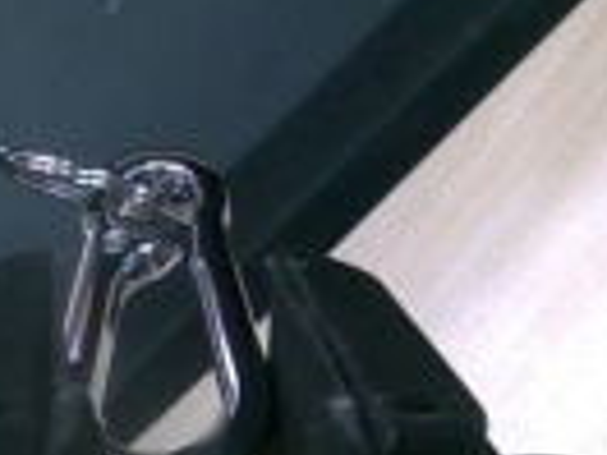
Of point (577, 425) and the silver snap hook near (154, 324), the one nearer the lens is the silver snap hook near (154, 324).
In this photo, of point (149, 112) and point (604, 434), the one closer to the camera is point (149, 112).
Between point (75, 39) and point (512, 213), the one lying at greater depth is point (512, 213).
